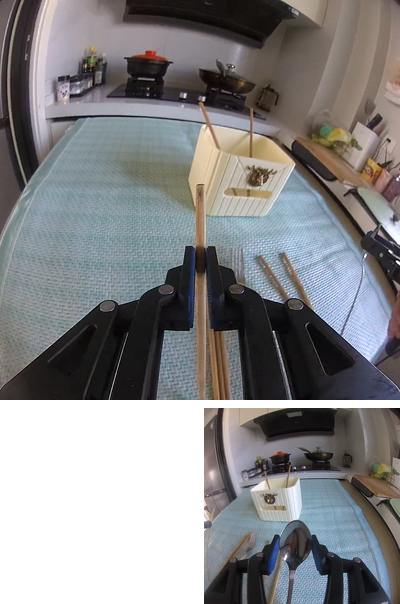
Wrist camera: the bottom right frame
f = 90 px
Which has the lower depth value, the spot at (373, 495) or the shiny metal spoon at (295, 540)? the shiny metal spoon at (295, 540)
What's the straight distance from the cream ribbed plastic utensil holder at (283, 504) over to the spot at (261, 533), in metres? about 0.121 meters
Could you estimate how far the spot at (317, 436) is from the camera, in metres? about 0.963 meters
Please identify which of the spot at (326, 558) and the cream ribbed plastic utensil holder at (283, 504) is nearest the camera. the spot at (326, 558)
Which is the closer of the two, the metal fork at (250, 543) or the spot at (261, 462)? the metal fork at (250, 543)
Please identify which of the spot at (261, 533) and the spot at (241, 554) is nearest the camera. the spot at (241, 554)
Judging from the image, how far is the shiny metal spoon at (295, 540) from the spot at (358, 553), in metres? about 0.195 meters
